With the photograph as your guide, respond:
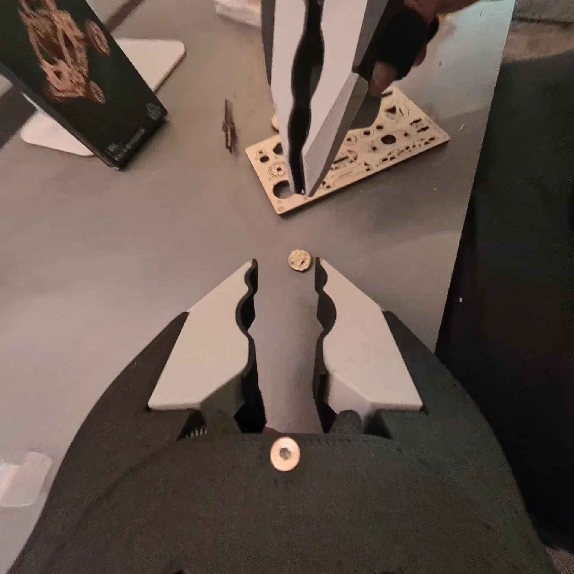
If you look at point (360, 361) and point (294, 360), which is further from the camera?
point (294, 360)

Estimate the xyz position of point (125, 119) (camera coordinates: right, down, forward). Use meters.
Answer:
(-0.174, -0.181, 0.259)

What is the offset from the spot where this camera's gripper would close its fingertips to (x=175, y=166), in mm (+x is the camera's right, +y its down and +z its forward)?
(-123, -117, 113)

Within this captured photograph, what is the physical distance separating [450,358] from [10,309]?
382 millimetres

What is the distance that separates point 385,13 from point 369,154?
0.401 ft

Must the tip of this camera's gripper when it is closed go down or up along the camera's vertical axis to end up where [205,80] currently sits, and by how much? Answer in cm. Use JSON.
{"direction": "up", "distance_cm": 25.3}

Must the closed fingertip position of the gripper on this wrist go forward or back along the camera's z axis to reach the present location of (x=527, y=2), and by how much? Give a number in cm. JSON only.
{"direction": "forward", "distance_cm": 110.4}

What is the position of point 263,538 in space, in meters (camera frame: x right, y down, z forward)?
(-0.004, 0.041, 0.039)

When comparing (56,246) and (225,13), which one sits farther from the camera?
(225,13)

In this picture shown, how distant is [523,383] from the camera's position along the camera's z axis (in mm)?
153

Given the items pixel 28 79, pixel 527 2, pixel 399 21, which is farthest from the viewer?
pixel 527 2

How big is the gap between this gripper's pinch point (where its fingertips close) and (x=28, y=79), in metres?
0.27

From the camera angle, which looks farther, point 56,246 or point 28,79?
point 56,246

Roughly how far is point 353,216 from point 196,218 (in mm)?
147

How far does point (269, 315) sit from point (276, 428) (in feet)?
0.25

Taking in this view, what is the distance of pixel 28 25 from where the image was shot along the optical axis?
0.19 metres

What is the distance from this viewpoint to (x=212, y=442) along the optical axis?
0.167ft

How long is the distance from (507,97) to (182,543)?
1.177ft

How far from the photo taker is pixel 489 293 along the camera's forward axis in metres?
0.17

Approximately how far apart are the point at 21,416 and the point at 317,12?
1.118 feet

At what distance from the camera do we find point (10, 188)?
0.30 meters

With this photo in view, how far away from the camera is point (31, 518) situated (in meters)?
0.16

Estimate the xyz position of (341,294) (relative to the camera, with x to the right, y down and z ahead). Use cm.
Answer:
(2.3, 0.3, 10.2)

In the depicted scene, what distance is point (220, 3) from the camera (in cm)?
35.7

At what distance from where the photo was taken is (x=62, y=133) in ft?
1.04

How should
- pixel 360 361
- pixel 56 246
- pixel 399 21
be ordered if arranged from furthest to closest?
1. pixel 56 246
2. pixel 399 21
3. pixel 360 361

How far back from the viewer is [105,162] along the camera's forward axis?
0.870 ft
